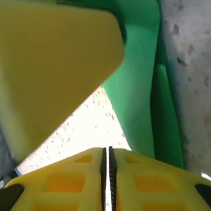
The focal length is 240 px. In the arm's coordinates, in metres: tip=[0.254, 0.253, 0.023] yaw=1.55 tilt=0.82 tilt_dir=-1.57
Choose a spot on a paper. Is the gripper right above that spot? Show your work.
Paper: pixel (109, 2)
Going straight down, the gripper lands at: (131, 142)
Gap right in the picture ≈ -0.011 m
Gap up in the picture ≈ 0.057 m
Picture right, in the arm's axes = (cos(yaw), sin(yaw)) = (cos(1.55), sin(1.55)) = (0.021, 1.000)
Picture up, in the arm's axes = (-sin(yaw), cos(yaw)) = (-1.000, 0.021)
Move = gap right * picture right + gap up * picture up = -0.011 * (0.021, 1.000) + 0.057 * (-1.000, 0.021) = (-0.057, -0.010) m
Target = tip + move = (0.254, 0.253) + (-0.057, -0.010) = (0.197, 0.243) m
Distance to move = sqrt((-0.057)^2 + (-0.010)^2) = 0.058 m
Lined up (within 0.02 m)? 0.058 >= 0.02, so no
